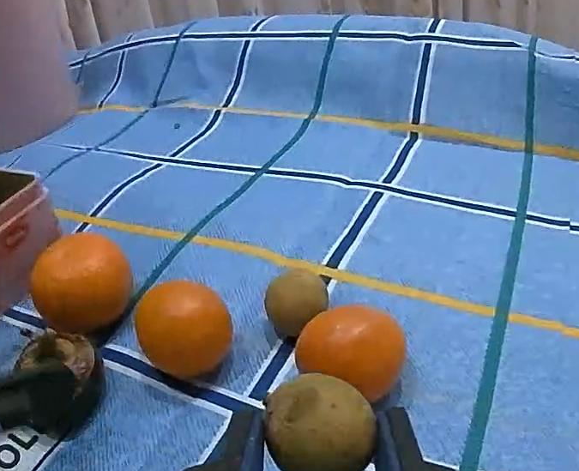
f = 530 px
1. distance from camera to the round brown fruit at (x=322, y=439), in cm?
about 10.5 centimeters
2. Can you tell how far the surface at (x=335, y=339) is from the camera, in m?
about 0.164 meters
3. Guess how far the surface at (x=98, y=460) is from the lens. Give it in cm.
about 16.3 centimeters
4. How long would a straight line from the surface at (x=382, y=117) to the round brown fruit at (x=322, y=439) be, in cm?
about 29.2 centimeters
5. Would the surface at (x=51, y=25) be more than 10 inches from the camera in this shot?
yes
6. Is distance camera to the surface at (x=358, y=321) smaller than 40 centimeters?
yes
